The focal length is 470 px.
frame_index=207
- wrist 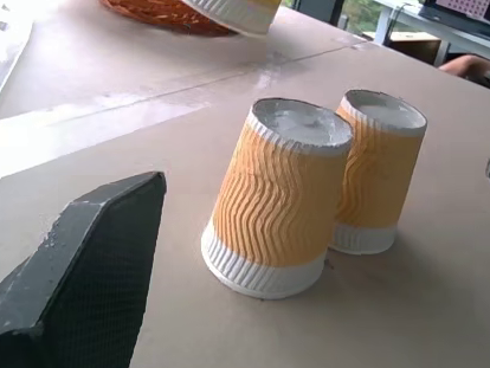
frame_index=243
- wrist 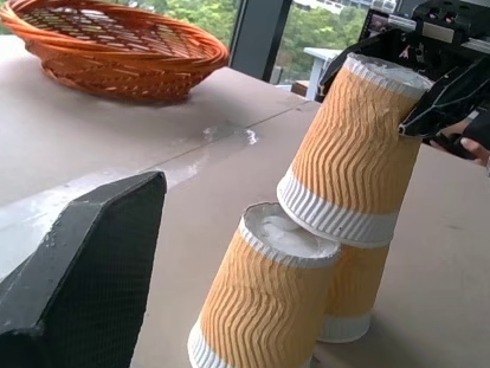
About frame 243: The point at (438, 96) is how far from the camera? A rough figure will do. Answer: 22 centimetres
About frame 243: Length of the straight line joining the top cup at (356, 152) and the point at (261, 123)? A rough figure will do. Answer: 40 centimetres
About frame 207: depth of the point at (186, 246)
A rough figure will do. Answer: 25 centimetres
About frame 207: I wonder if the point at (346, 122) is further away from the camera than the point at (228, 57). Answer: No
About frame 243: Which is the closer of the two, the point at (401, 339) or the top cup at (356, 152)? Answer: The top cup at (356, 152)
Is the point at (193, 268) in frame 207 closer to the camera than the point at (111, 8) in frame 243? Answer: Yes
